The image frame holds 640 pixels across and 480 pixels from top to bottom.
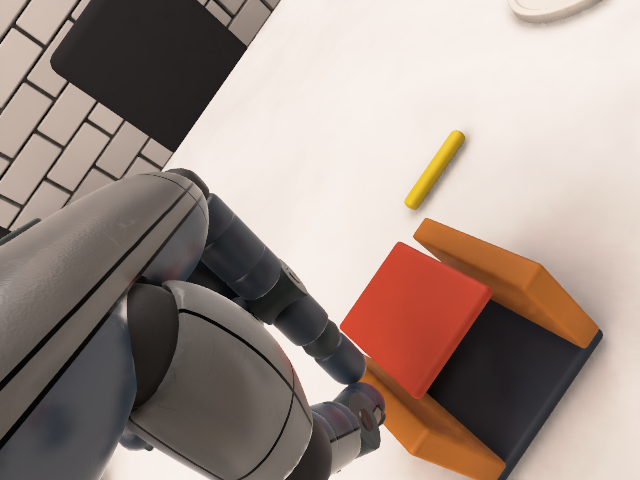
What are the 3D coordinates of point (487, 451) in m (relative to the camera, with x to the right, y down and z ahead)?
(0.077, 0.097, 0.212)

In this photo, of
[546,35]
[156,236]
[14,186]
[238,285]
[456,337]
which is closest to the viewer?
[156,236]

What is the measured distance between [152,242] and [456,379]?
0.210 m

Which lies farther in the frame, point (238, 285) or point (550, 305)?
point (550, 305)

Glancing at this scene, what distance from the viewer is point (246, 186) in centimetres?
60.3

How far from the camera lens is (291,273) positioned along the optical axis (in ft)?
0.488

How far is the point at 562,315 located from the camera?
0.197 metres

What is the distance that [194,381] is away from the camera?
0.079m

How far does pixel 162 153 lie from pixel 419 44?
1.914 m

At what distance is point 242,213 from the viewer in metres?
0.571

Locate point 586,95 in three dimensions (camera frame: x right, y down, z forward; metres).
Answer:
(0.171, -0.093, 0.297)

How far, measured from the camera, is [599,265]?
239mm

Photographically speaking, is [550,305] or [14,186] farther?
[14,186]

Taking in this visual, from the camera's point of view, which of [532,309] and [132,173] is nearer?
[532,309]

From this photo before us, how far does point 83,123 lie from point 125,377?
224.4 centimetres

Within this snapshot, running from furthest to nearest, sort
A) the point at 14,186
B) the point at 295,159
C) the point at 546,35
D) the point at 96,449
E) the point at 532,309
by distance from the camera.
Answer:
the point at 14,186 > the point at 295,159 > the point at 546,35 > the point at 532,309 > the point at 96,449

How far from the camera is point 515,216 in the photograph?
290 millimetres

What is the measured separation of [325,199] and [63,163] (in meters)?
1.931

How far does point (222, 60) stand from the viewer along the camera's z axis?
1.653 meters

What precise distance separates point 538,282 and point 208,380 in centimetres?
14.6

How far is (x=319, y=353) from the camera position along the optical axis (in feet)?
0.505

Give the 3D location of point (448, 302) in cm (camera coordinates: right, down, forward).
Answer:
(5.0, 2.4, 18.0)

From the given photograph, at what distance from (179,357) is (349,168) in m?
0.387
